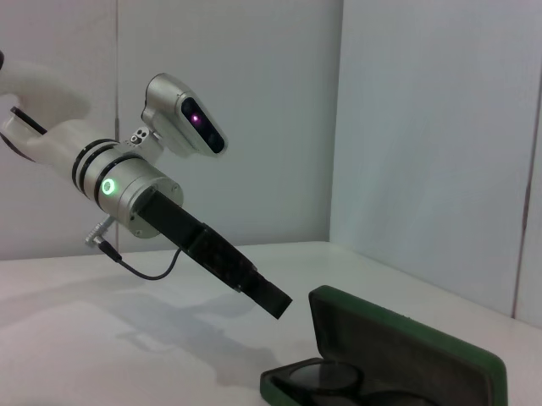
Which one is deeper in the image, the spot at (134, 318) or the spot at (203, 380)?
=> the spot at (134, 318)
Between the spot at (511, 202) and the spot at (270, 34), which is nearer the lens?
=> the spot at (511, 202)
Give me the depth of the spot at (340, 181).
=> 33.8 in
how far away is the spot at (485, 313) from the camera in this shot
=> 23.0 in
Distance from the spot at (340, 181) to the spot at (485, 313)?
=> 13.5 in
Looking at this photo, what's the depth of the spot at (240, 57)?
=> 30.2 in
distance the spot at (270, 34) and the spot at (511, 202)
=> 17.0 in
